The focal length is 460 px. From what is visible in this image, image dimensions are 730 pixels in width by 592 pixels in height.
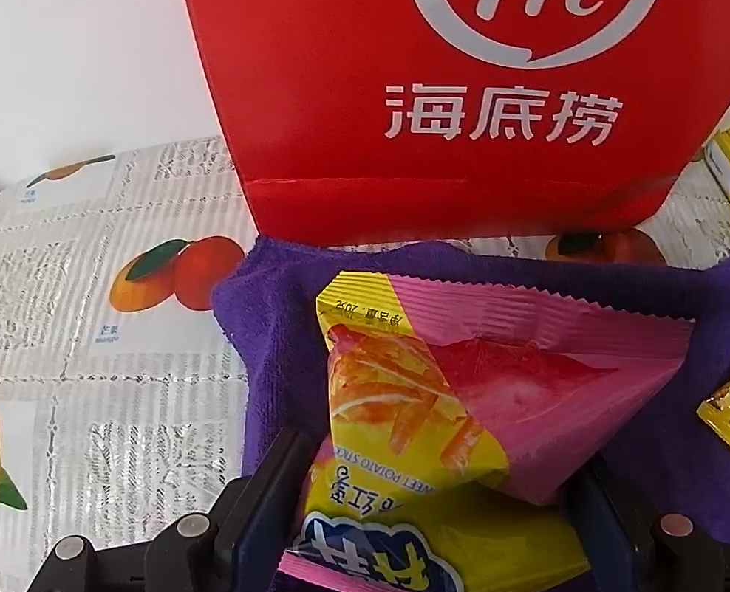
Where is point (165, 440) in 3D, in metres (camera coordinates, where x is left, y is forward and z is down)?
(0.092, 0.184, 0.063)

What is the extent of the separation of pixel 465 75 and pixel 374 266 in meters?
0.08

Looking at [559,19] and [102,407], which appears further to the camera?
[102,407]

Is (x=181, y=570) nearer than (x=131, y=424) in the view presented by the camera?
Yes

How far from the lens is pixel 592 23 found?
0.12 meters

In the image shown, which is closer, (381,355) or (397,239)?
(381,355)

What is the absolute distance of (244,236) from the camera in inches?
9.66

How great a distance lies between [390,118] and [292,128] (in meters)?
0.04

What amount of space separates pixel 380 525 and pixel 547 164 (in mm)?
163

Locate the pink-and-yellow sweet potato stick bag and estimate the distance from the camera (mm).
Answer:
(441, 434), 83 mm

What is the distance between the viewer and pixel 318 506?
0.265 ft

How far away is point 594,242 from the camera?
0.775 ft

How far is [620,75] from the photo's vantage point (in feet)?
0.45

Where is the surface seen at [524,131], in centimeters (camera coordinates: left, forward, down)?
(-6.2, 16.5, -6.7)

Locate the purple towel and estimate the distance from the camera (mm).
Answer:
(700,471), 157 mm

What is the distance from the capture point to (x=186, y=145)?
0.952 feet

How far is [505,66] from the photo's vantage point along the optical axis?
13.9 centimetres

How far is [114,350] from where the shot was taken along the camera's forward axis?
209mm

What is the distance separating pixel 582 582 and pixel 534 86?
0.634 ft

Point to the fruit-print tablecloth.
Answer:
(35, 323)
